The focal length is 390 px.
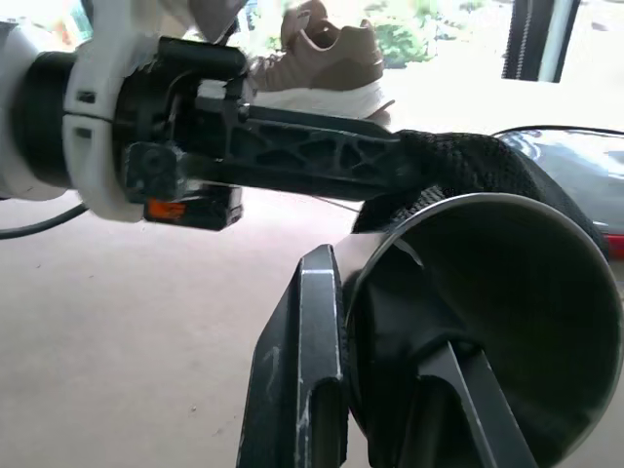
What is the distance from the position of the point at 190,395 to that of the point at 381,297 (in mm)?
152

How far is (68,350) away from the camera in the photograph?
0.223 meters

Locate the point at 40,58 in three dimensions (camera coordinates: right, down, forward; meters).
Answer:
(-0.084, -0.056, 0.122)

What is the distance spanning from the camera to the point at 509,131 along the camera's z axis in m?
0.364

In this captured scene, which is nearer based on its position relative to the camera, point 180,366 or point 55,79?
point 55,79

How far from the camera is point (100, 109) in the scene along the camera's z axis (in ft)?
0.370

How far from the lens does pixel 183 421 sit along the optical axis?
6.93 inches

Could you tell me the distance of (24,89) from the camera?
0.119 meters

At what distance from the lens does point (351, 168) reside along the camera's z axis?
0.409 feet

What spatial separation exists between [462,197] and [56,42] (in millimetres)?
142

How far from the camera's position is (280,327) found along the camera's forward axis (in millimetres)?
67

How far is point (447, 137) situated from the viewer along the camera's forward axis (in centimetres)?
12.2

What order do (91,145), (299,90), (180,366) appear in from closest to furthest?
(91,145), (180,366), (299,90)

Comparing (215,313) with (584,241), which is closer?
(584,241)

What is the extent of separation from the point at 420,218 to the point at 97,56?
0.341ft

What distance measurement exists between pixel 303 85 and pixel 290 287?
0.438 m

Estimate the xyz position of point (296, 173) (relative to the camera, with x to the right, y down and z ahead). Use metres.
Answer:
(-0.003, -0.020, 0.127)

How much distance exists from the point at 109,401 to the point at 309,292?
172 millimetres

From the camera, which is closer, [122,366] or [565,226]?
[565,226]

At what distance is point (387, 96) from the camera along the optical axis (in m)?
0.486

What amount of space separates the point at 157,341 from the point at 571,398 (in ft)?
0.648

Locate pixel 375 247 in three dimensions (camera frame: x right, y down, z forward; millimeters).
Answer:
(14, 2, 77)

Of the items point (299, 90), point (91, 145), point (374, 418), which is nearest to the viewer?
point (374, 418)
